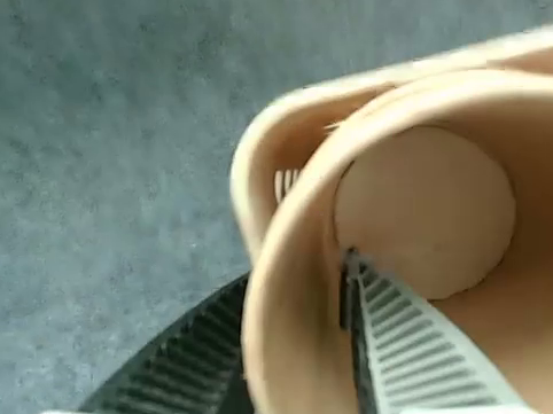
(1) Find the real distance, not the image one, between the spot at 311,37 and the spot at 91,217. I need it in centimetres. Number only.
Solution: 13.4
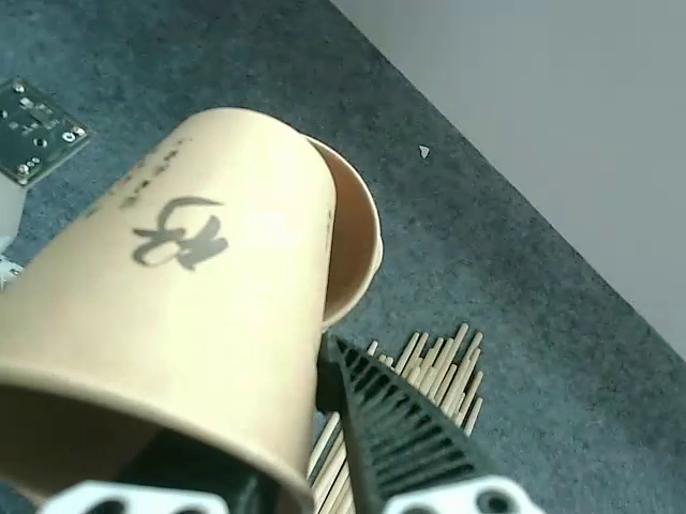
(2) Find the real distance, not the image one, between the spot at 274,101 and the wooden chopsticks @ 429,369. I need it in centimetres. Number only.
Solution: 27.0
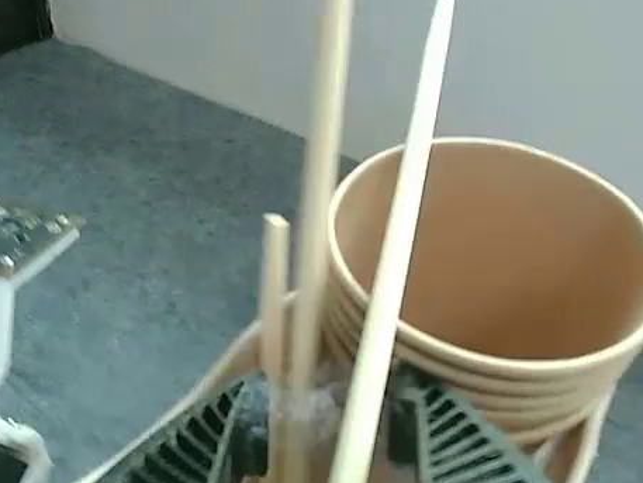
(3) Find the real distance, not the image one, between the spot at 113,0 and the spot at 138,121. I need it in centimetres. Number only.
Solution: 11.7
